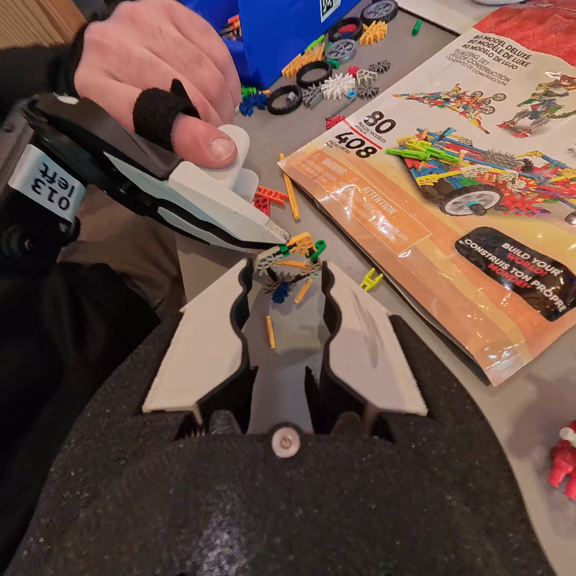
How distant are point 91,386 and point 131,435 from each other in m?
0.21

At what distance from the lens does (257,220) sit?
0.12 metres

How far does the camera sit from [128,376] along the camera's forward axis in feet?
0.23

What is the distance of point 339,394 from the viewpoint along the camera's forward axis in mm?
70

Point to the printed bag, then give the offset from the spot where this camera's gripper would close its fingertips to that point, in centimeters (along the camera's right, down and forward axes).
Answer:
(436, 218), offset (11.1, -3.7, 2.9)

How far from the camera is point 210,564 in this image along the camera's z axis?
0.04 m

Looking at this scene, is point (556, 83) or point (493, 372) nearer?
point (493, 372)

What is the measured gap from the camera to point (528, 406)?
5.35 inches

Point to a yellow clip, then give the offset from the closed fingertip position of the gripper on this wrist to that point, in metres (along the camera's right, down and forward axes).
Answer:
(368,280), offset (0.060, 0.009, 0.028)

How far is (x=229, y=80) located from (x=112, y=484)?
209 mm

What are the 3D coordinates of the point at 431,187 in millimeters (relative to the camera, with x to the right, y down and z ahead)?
(118, -83, 198)

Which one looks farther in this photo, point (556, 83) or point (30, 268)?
point (556, 83)

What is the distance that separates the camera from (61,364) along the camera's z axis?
0.681 ft

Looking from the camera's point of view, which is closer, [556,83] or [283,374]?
[283,374]

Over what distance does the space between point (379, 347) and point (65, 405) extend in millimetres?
252

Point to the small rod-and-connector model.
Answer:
(293, 268)

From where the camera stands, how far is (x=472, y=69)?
23.4 cm

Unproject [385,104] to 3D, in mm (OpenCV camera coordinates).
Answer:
(100, -187, 247)

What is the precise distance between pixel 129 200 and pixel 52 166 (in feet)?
0.15

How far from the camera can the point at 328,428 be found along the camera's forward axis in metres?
0.16
